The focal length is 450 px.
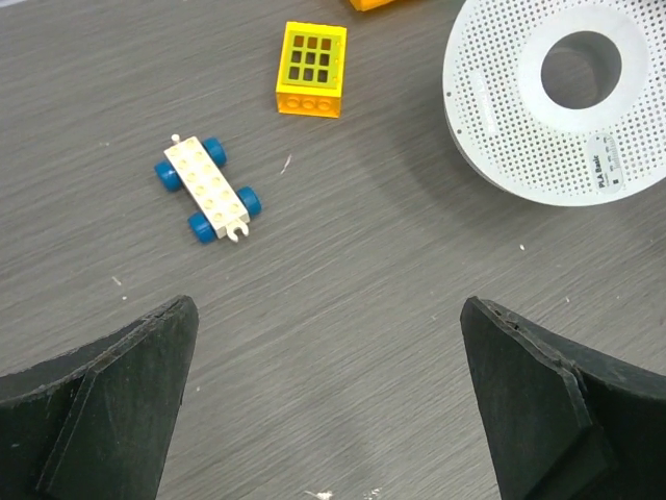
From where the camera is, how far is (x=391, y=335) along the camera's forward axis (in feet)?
1.26

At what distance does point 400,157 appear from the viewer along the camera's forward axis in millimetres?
454

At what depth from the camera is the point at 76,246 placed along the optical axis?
1.317 feet

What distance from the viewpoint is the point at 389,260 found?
0.41 metres

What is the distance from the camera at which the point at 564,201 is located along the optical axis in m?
0.34

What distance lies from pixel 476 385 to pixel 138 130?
426 mm

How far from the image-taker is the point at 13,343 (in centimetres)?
36.7

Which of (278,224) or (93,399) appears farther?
(278,224)

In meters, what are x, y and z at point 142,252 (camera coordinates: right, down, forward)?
(-0.169, 0.002, 0.402)

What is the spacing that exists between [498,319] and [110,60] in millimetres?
512

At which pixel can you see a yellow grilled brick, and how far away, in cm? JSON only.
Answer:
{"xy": [311, 69], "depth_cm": 45.2}

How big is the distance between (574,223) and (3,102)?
1.910 ft

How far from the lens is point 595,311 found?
1.310 ft

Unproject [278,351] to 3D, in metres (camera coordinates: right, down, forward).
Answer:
(-0.045, 0.084, 0.374)

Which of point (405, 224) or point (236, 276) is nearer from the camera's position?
point (236, 276)

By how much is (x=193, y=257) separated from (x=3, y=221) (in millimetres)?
174

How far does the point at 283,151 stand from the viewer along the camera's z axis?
0.45 m

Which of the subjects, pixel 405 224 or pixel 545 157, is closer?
pixel 545 157
